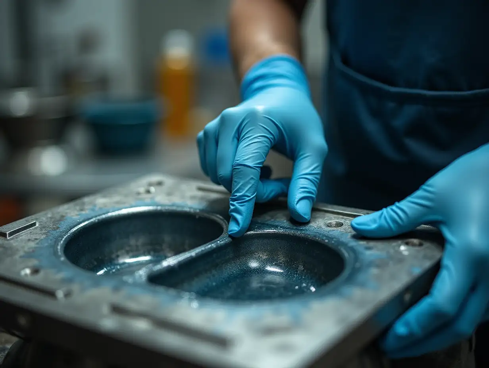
> The blue plastic container at [122, 123] and the clear plastic bottle at [176, 83]: distance?
[A] 1.7ft
[B] 0.8ft
[C] 0.4ft
[D] 3.5ft
[B]
> Point [196, 196] and the blue nitrile glove at [263, 133]: distance in feet?
0.3ft
> Point [27, 132] and point [123, 61]: distance?
[A] 0.8ft
[B] 1.4ft
[B]
> What's the z-distance of the blue nitrile glove at [263, 133] from the camera?
[A] 5.7ft
[B] 2.6ft
[B]
> The clear plastic bottle at [176, 83]: more than 2ft from the lens or not?
[A] No
[B] Yes
[B]
> Which is nearer in depth, the blue plastic container or point [196, 196]?
[A] the blue plastic container
[B] point [196, 196]
[B]
